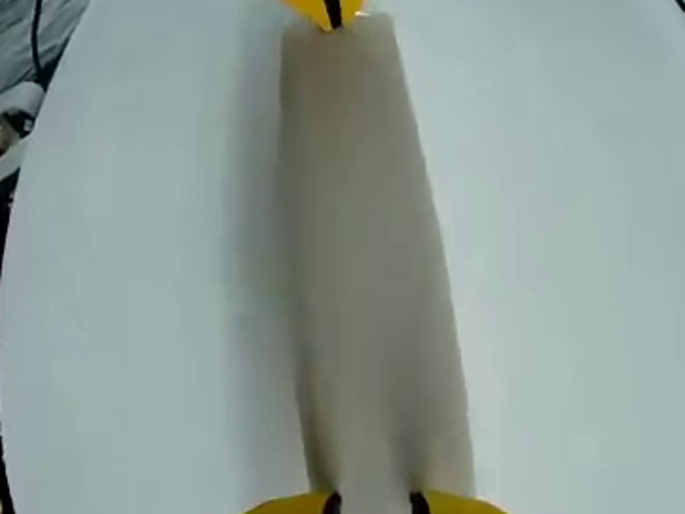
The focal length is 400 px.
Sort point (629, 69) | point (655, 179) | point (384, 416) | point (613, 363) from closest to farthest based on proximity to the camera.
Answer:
point (384, 416) < point (613, 363) < point (655, 179) < point (629, 69)

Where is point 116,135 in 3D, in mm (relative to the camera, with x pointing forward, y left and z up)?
(206, 136, 77)

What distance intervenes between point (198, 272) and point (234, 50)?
141mm

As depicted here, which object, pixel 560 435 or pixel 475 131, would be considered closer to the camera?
pixel 560 435

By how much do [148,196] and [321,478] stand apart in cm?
15.7

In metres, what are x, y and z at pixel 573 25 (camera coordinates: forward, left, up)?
(0.207, -0.150, 0.167)

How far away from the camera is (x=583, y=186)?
16.7 cm

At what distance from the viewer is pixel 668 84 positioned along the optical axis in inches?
7.43

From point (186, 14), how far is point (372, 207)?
0.229 metres

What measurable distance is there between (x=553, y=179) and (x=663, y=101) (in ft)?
0.413

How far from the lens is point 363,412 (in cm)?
12.0

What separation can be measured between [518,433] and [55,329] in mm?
230

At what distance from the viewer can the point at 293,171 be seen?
0.154 metres

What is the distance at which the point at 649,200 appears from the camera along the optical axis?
0.534 feet

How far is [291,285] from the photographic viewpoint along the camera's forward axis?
143 millimetres

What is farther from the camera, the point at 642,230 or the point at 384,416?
the point at 642,230

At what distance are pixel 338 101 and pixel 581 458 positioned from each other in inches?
7.10

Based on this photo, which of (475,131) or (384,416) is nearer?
(384,416)

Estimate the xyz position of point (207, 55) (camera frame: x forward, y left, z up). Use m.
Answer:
(0.218, 0.085, 0.127)

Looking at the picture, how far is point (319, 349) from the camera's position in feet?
0.423

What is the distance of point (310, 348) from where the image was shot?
0.131 metres

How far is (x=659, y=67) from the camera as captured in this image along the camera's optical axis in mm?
194

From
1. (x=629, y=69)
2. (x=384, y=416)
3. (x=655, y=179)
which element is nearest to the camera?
(x=384, y=416)
